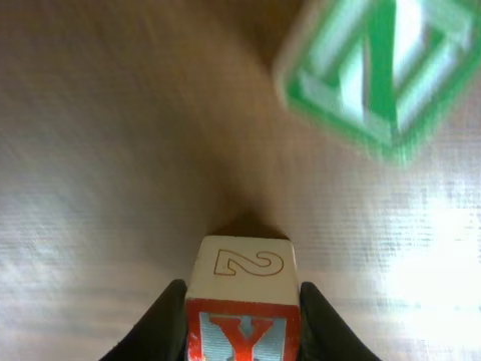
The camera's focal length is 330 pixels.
camera to the red-lettered block distance pls
Report lengths in cm. Roughly is fine.
8 cm
